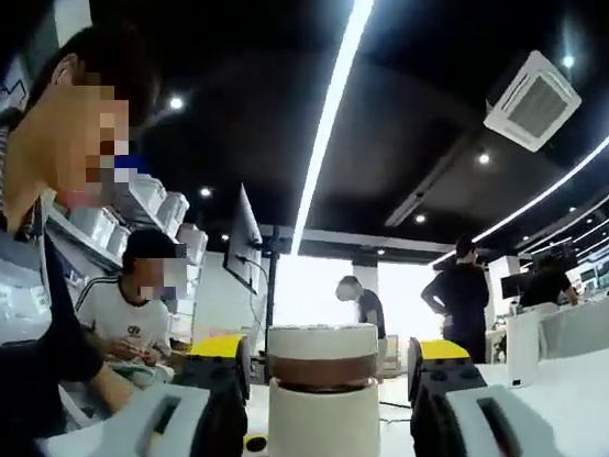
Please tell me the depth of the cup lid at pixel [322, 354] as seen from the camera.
0.3 feet
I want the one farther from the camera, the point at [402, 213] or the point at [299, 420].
the point at [402, 213]
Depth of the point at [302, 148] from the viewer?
8.8 feet
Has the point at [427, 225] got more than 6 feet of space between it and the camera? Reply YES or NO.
YES
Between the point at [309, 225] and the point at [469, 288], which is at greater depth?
the point at [309, 225]
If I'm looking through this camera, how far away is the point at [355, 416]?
0.3 feet
